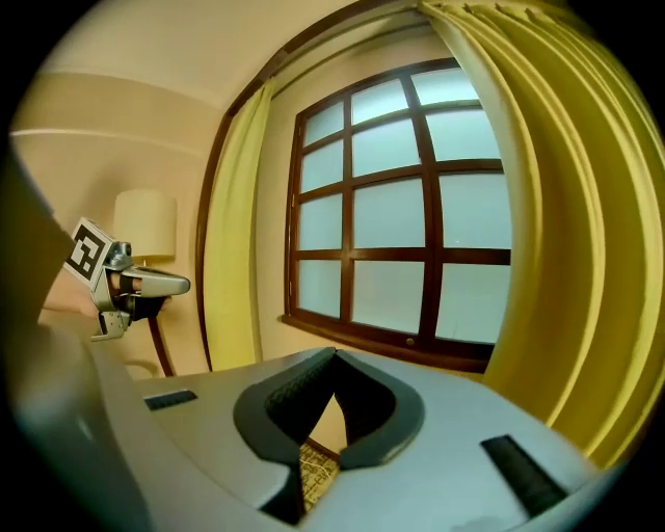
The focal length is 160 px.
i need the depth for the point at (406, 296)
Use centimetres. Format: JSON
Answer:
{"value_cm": 45}
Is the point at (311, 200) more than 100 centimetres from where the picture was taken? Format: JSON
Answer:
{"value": false}
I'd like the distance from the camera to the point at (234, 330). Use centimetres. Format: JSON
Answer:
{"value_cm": 61}
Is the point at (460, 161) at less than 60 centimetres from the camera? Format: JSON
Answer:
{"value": true}
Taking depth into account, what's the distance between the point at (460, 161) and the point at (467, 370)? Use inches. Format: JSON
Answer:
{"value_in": 24}
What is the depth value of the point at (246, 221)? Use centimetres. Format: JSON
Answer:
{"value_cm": 66}
